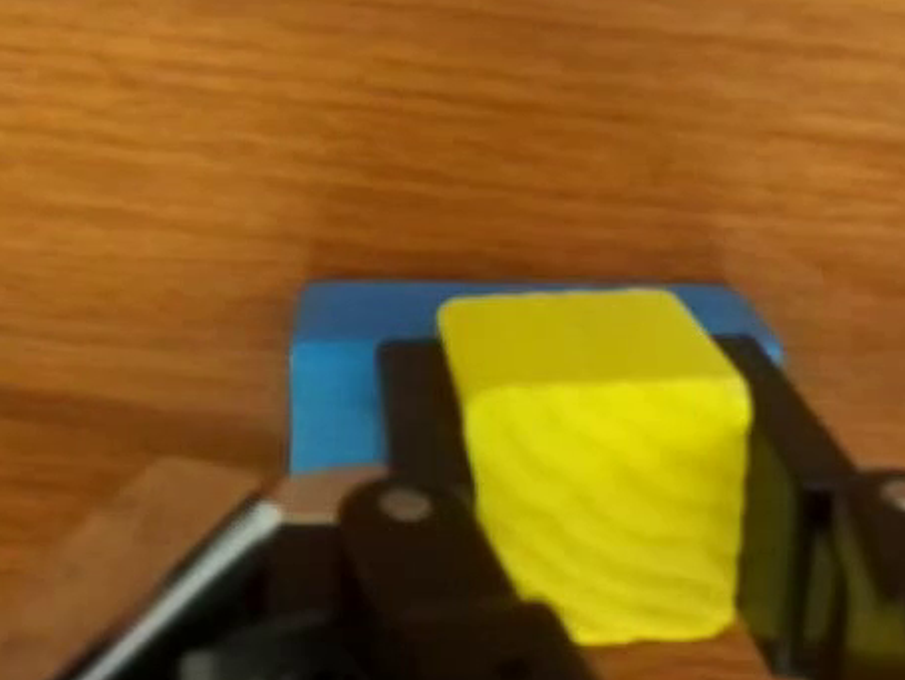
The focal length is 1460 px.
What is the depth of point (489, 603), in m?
0.106
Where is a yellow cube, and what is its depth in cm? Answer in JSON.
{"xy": [603, 391], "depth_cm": 14.6}
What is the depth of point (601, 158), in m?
0.213
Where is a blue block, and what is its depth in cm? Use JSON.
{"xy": [353, 312], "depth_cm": 20.1}
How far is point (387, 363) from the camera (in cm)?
15.8
